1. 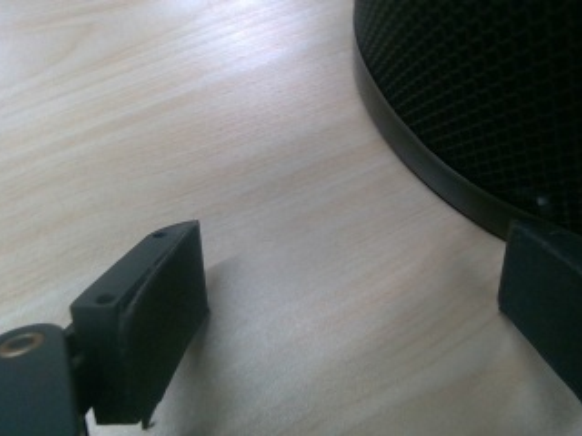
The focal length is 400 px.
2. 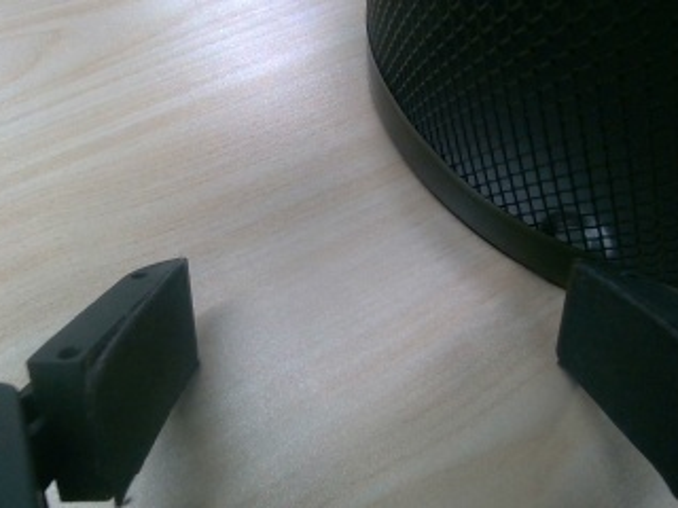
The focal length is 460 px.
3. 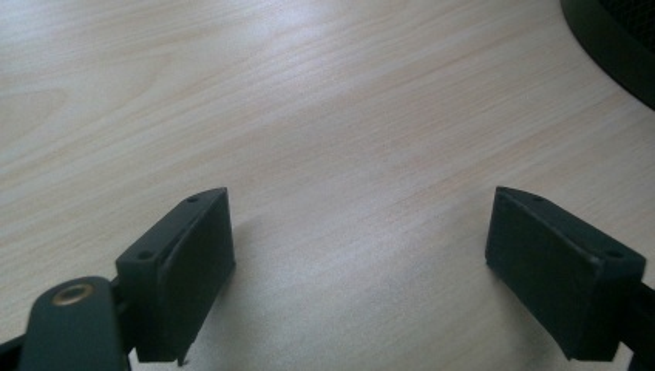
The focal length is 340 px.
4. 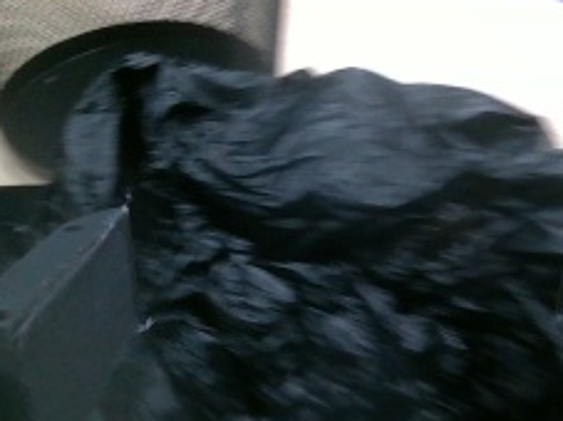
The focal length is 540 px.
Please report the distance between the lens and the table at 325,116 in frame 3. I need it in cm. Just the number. 13.6
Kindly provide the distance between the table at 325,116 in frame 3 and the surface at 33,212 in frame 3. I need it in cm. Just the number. 10.9
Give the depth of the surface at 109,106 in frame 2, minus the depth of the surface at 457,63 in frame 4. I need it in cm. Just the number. -27.9
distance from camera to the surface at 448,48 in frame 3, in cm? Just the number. 15.7
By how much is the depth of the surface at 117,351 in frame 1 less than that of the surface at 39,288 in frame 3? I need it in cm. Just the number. 3.9
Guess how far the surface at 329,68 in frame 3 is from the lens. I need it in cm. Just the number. 14.9
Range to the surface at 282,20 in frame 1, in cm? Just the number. 17.1
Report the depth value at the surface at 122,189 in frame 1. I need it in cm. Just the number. 13.0
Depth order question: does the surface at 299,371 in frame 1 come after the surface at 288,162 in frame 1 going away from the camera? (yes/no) no
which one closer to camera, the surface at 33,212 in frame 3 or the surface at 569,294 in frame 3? surface at 569,294 in frame 3
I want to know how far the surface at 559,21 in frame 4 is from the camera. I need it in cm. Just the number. 47.2
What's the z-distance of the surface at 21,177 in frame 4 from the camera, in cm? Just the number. 34.5
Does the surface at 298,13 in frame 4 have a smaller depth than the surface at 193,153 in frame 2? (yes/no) no
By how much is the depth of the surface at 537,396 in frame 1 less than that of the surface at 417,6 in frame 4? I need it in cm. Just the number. 39.9
